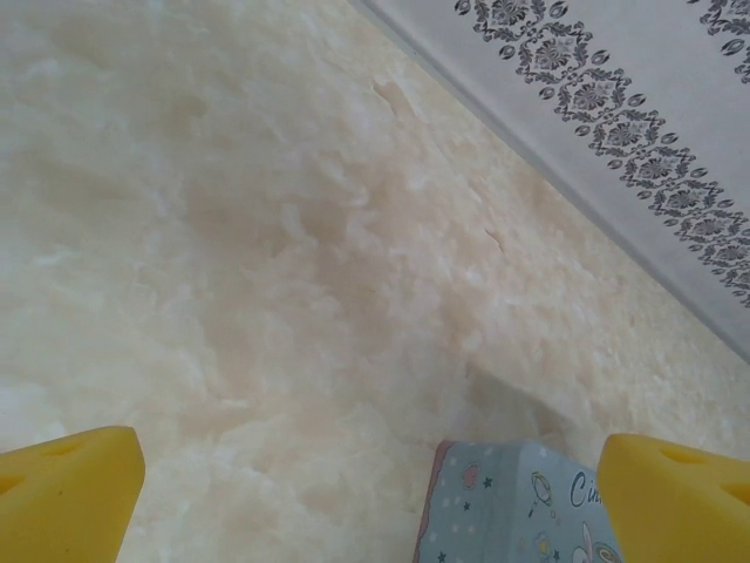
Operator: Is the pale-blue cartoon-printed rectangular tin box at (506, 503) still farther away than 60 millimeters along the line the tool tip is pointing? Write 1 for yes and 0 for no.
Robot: 1
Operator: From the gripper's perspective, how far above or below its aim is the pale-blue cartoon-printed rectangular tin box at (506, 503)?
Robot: down by 152 millimeters
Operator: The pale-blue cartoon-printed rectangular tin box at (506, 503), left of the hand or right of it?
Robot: right
